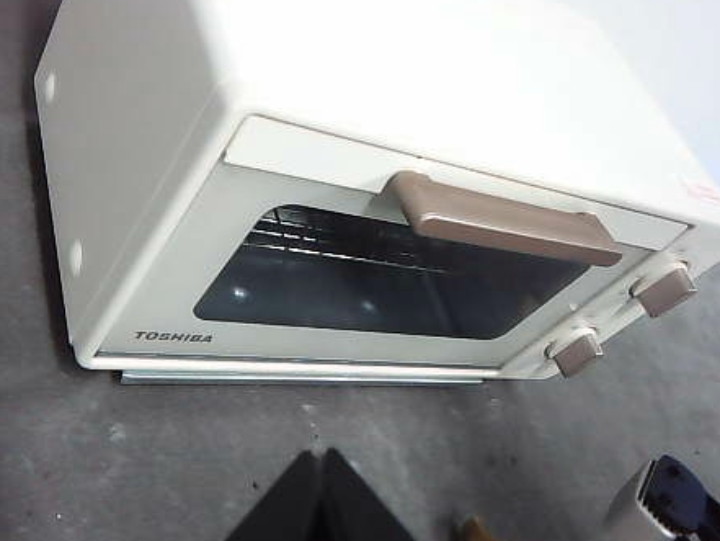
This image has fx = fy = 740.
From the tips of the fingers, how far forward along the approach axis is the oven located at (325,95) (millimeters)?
173 mm.
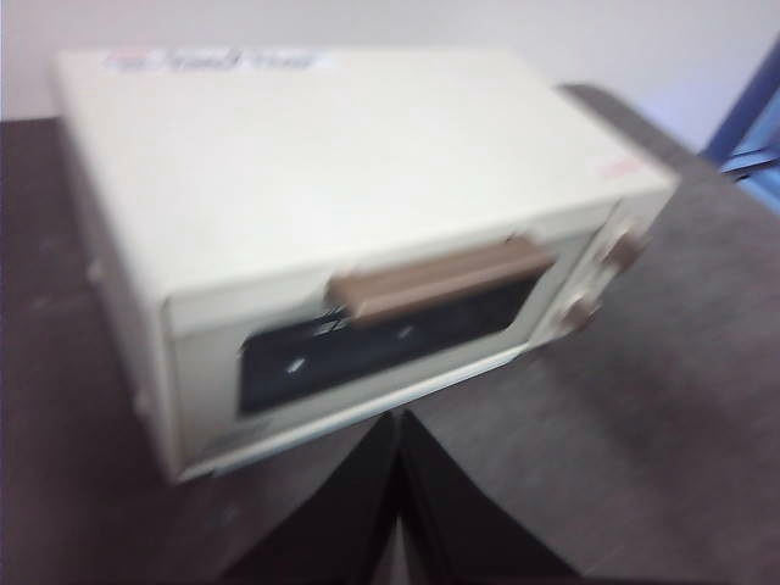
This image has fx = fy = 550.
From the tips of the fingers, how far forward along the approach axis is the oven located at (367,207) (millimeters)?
177 mm.
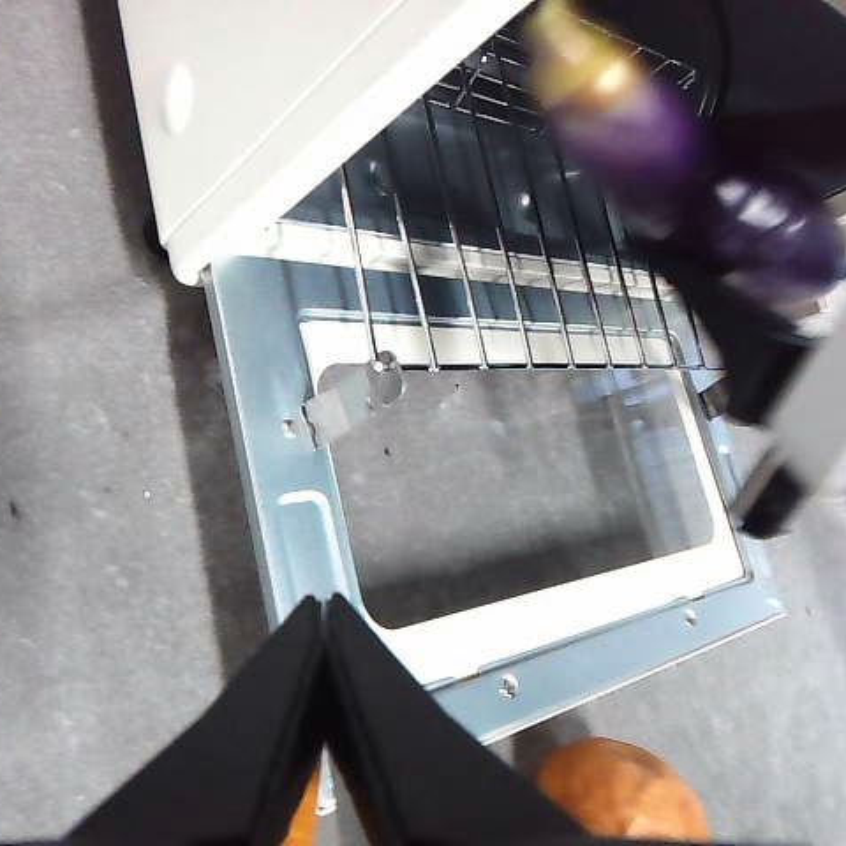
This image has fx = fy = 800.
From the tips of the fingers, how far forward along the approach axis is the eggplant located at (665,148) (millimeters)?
170 mm.
